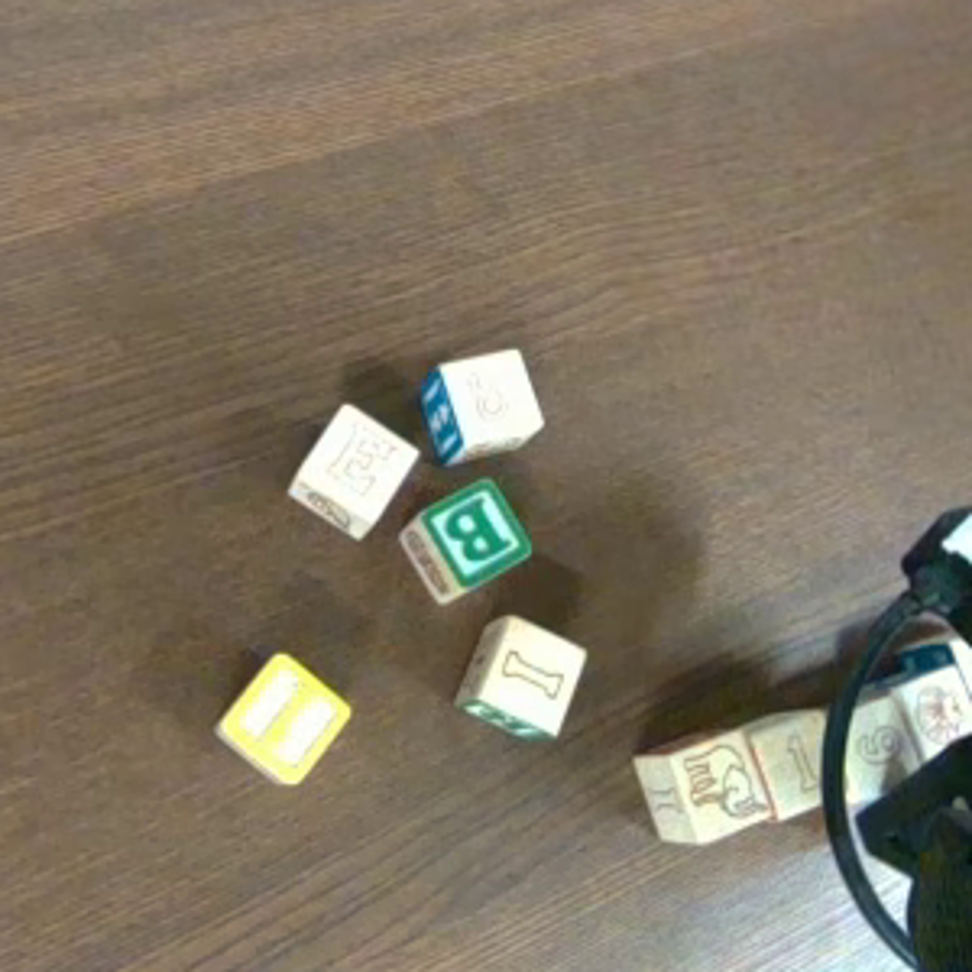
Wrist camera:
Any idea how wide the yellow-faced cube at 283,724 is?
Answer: Probably around 30 mm.
